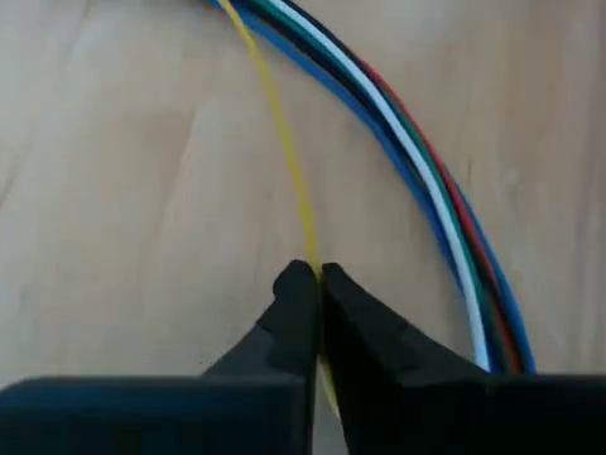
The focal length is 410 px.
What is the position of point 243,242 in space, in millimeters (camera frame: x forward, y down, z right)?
(119, 4, -18)

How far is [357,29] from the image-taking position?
13.2cm

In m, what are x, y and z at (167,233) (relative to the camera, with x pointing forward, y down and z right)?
(0.119, 0.002, -0.040)

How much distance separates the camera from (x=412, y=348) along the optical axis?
68 millimetres

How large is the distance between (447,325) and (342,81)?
78 millimetres

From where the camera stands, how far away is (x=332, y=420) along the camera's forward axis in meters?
0.105

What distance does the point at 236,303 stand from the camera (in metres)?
0.116

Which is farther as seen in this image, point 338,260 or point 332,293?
point 338,260

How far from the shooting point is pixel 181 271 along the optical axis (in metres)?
0.117

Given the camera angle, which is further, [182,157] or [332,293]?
[182,157]

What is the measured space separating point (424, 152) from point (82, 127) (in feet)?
0.343

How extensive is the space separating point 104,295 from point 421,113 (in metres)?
0.108

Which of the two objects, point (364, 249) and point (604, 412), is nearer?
point (604, 412)

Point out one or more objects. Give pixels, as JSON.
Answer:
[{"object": "cables", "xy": [434, 166]}, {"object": "single yellow wire", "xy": [306, 220]}]

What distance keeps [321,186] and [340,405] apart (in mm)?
62

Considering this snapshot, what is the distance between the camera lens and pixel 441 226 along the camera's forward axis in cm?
11.8

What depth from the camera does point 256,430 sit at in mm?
34

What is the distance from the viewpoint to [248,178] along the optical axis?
12.4 centimetres
